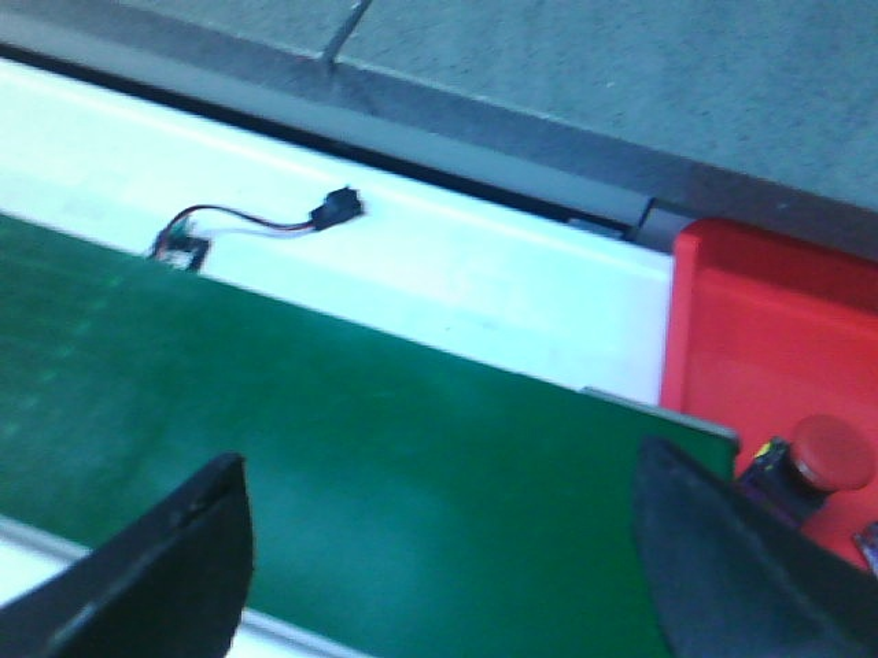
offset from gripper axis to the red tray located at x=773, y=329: Right 21.8 centimetres, down 9.7 centimetres.
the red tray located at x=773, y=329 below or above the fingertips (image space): Above.
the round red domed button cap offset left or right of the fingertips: Right 18.4 centimetres.
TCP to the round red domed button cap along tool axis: 18.2 centimetres.
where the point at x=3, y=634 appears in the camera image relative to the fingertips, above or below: Below.
